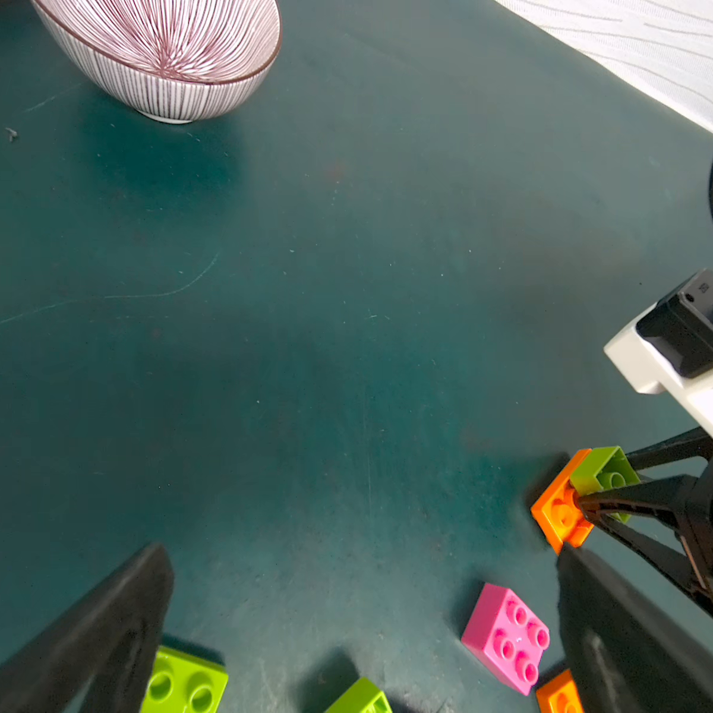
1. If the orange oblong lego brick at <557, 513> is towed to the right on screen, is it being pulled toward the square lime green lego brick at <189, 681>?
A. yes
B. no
B
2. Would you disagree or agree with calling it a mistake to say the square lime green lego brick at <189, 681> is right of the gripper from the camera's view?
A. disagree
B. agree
B
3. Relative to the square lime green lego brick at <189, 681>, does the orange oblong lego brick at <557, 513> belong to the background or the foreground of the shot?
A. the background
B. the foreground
A
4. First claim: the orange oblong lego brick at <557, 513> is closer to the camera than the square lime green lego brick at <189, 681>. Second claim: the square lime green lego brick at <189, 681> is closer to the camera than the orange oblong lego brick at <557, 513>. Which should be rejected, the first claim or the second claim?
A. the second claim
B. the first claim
B
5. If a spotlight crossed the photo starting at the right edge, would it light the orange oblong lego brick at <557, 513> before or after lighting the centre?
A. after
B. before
B
